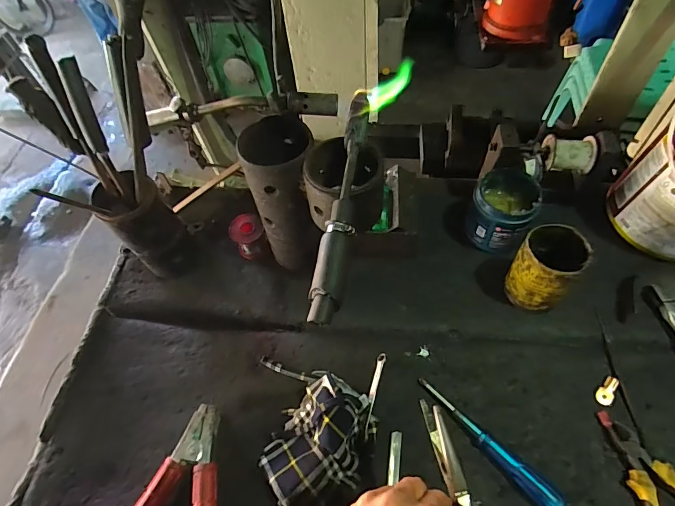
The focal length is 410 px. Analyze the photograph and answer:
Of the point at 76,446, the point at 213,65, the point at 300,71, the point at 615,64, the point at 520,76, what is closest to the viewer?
the point at 76,446

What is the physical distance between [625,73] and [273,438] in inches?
43.33

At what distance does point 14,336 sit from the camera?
1943mm

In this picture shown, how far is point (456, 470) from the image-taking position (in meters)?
0.324

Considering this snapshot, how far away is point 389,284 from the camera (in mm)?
625

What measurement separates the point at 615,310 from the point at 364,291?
0.355m

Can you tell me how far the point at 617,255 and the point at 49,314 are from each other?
73.01 inches

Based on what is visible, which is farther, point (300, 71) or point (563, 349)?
point (300, 71)

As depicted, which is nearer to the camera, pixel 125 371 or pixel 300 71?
pixel 125 371

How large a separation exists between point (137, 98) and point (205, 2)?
2.029 m

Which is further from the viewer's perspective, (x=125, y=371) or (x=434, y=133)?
(x=434, y=133)

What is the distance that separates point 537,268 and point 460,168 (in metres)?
0.464

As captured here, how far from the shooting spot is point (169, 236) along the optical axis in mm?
585

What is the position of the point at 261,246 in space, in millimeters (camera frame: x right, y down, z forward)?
(-122, -11, 658)

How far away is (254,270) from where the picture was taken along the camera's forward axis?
0.655 m

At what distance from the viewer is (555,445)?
0.492 m

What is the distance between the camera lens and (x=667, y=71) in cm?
136.9

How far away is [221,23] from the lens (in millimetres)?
1844

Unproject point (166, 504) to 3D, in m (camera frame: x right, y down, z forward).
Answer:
(-0.200, 0.296, 0.486)

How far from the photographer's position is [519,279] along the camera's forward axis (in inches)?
21.25

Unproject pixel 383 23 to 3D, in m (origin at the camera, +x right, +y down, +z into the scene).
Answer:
(0.255, -1.255, 2.179)

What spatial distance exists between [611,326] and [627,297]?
4.6cm

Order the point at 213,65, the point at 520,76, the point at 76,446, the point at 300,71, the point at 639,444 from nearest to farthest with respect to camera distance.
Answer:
the point at 639,444 < the point at 76,446 < the point at 300,71 < the point at 213,65 < the point at 520,76
